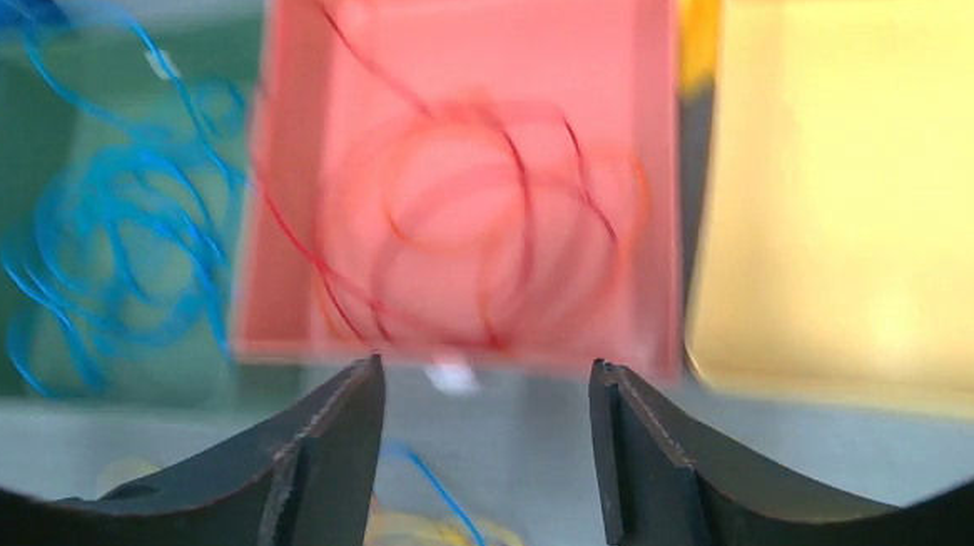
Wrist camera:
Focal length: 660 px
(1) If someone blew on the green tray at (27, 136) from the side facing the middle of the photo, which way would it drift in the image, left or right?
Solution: Left
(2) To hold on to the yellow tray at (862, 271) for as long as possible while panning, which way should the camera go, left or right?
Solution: Right
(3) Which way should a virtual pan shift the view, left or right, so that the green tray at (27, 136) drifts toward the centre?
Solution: Left
